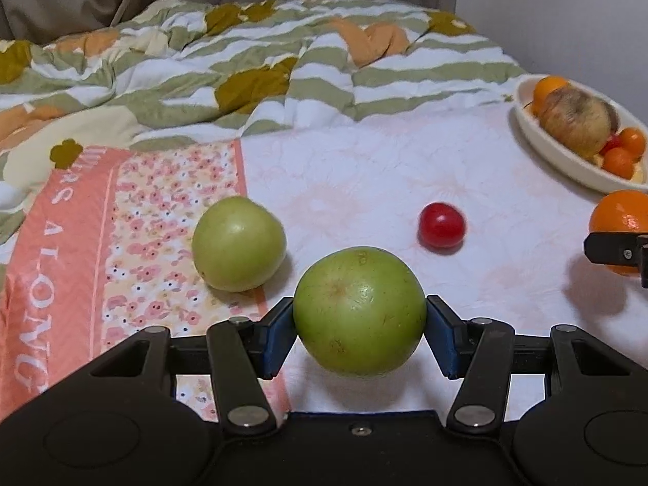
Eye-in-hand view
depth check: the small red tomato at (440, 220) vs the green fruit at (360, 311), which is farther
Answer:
The small red tomato
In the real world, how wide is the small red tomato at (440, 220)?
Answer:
32 mm
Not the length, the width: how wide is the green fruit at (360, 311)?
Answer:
47 mm
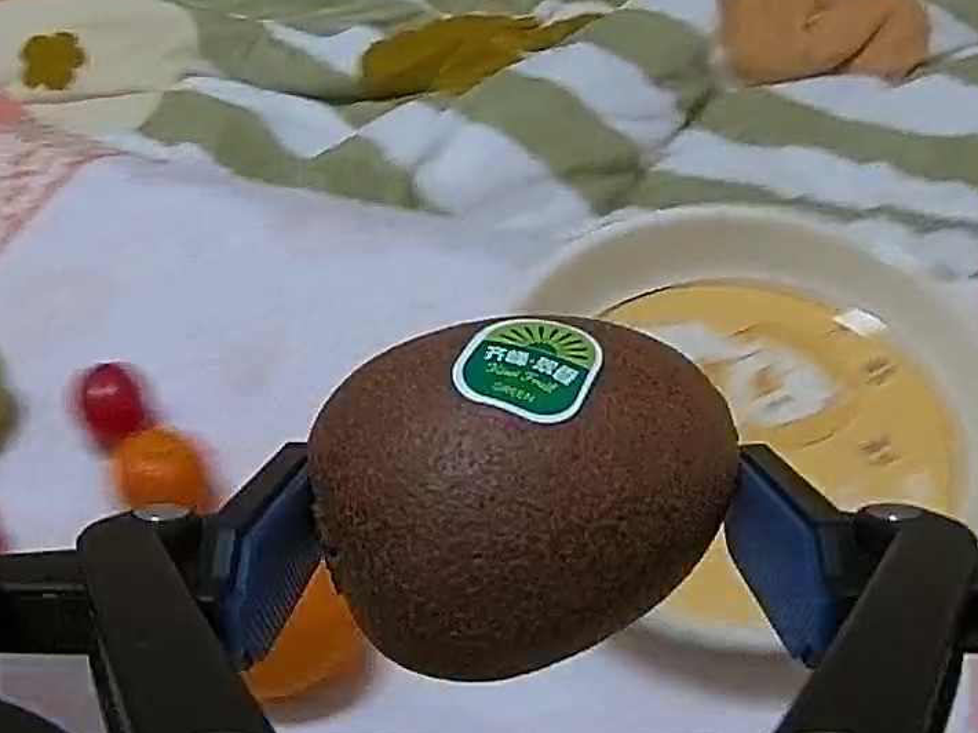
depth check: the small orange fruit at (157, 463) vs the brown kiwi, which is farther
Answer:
The small orange fruit
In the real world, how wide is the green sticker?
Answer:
16 mm
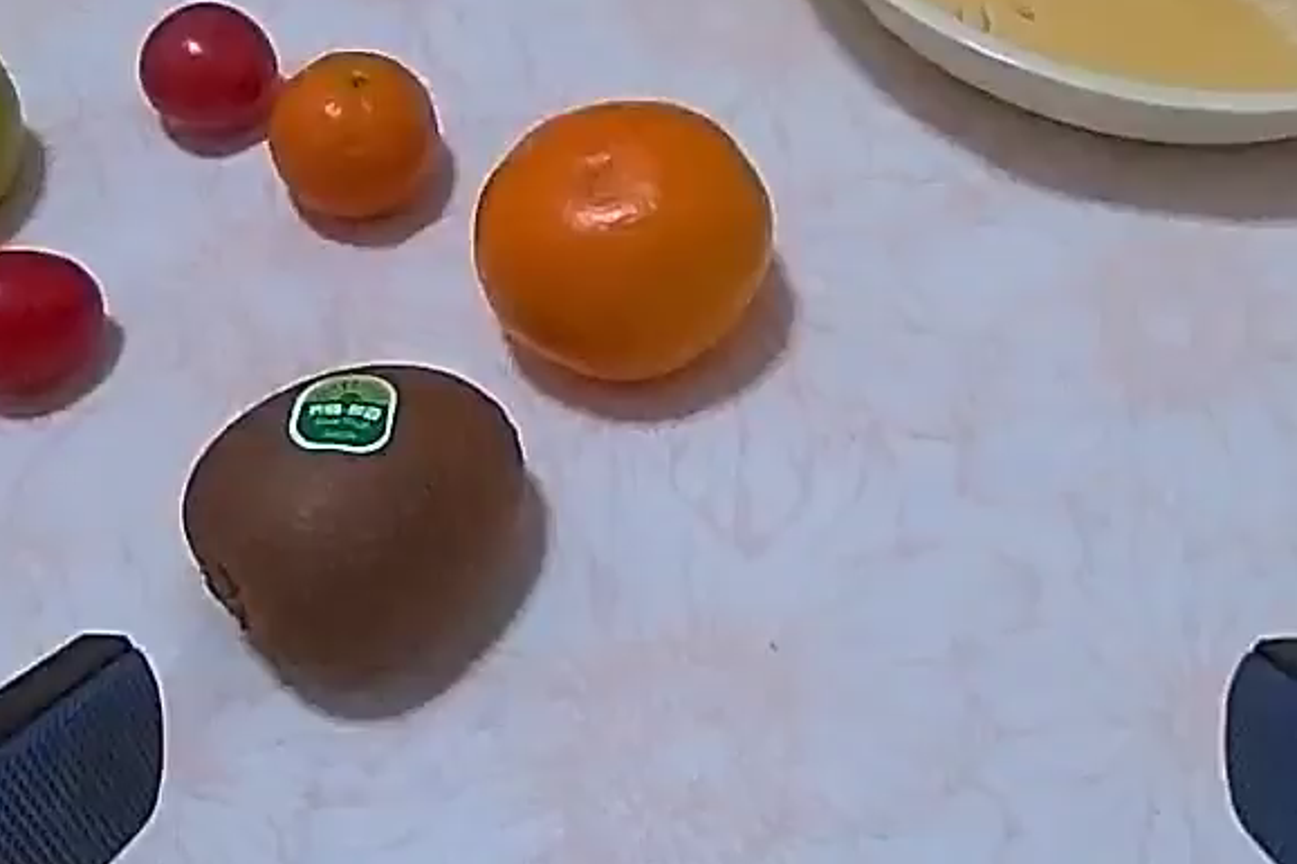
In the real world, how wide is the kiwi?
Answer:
61 mm
